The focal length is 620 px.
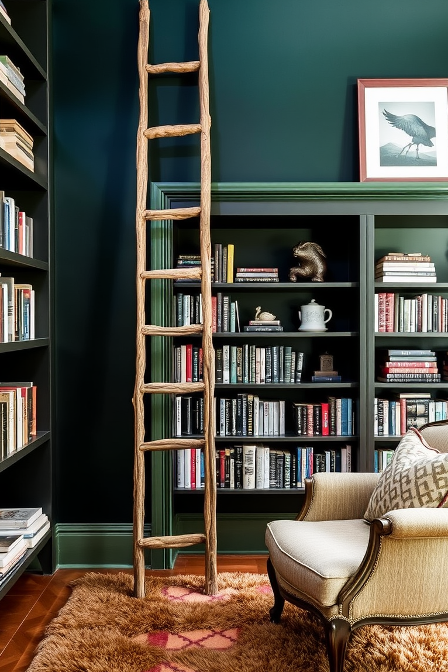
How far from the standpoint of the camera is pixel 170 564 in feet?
10.7

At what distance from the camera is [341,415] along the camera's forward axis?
3320 millimetres

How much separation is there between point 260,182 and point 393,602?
7.30 ft

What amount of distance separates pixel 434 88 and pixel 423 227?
75cm

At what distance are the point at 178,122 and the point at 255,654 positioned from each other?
2.63m

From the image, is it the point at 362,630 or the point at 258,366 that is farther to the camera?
the point at 258,366

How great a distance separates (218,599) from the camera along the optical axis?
109 inches

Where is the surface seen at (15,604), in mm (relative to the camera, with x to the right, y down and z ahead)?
(-941, 1213, 2801)

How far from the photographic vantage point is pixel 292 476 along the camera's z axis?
332 cm

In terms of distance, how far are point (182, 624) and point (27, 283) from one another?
179 centimetres

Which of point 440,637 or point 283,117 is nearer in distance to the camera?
point 440,637

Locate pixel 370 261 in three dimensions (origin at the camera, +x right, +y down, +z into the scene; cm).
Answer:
(76, -38, 320)

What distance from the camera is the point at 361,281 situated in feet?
10.6

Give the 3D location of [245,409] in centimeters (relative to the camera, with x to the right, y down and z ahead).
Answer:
(11, 39, 331)

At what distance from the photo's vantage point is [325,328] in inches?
134

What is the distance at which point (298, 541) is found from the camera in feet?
7.33

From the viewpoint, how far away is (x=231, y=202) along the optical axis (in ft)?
10.7

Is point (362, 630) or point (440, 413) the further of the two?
point (440, 413)

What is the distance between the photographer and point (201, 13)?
3260mm

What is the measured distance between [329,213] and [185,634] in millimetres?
2087

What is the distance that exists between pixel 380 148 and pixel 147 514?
7.75 feet
